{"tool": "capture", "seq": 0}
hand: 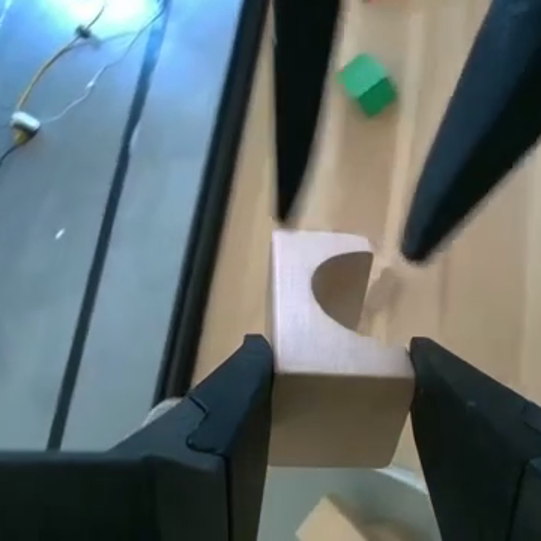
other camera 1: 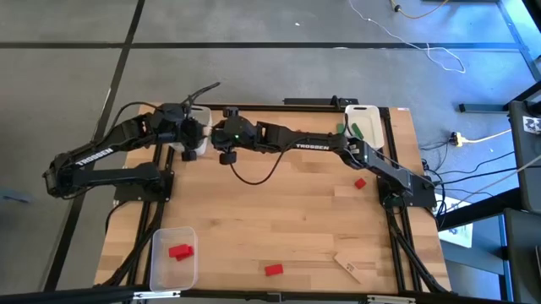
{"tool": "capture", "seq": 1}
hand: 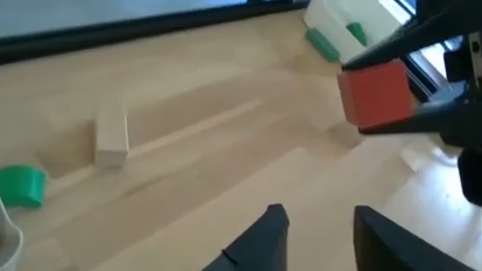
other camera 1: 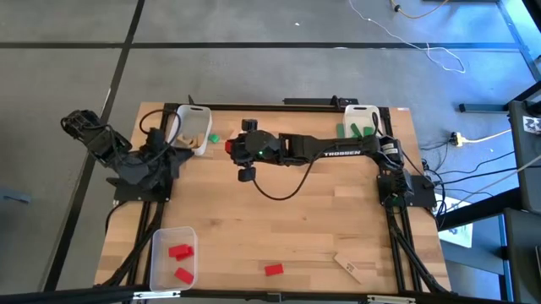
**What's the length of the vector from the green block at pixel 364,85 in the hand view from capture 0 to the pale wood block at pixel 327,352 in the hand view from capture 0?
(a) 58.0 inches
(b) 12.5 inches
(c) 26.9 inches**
(b)

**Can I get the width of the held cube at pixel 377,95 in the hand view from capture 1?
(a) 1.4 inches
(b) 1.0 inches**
(a)

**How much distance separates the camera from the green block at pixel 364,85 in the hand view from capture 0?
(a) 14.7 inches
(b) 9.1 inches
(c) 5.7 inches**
(a)

